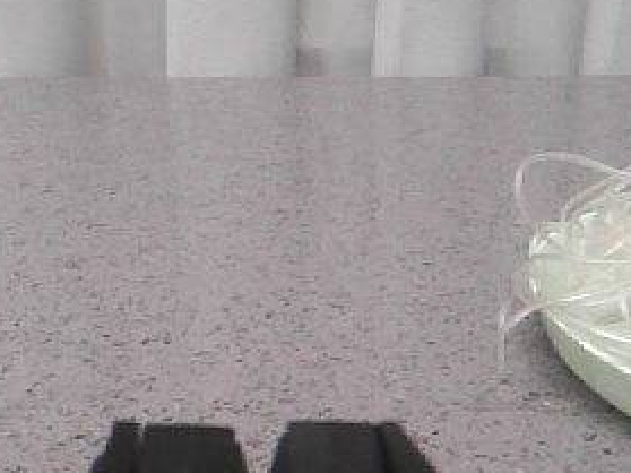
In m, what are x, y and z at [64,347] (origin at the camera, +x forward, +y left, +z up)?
(0.352, 0.080, -0.036)

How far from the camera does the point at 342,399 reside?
32.3 centimetres

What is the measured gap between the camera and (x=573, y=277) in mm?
373

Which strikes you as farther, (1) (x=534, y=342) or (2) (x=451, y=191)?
(2) (x=451, y=191)

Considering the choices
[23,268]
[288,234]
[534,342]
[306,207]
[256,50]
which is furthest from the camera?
[256,50]

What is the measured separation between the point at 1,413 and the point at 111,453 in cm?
22.1

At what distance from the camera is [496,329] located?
366 millimetres

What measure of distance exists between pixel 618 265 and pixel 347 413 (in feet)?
0.368

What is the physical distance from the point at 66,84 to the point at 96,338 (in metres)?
0.365

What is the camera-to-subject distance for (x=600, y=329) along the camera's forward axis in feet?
1.050

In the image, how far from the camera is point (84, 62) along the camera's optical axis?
730 mm

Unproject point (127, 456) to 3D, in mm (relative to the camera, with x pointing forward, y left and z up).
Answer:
(106, 18, -21)

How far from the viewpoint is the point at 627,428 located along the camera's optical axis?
1.013 feet

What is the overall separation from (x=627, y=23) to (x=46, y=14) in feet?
1.195

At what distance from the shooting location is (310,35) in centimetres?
73.7

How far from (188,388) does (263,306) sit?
0.061 meters

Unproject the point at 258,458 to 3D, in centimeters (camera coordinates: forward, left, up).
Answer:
(28.6, 1.5, -5.7)

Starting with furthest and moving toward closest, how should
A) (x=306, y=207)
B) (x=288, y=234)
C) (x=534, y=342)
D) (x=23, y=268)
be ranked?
(x=306, y=207) → (x=288, y=234) → (x=23, y=268) → (x=534, y=342)

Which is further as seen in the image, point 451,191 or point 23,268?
point 451,191

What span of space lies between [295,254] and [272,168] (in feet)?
0.361

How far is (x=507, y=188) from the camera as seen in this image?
498 millimetres

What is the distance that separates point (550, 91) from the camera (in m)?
0.664
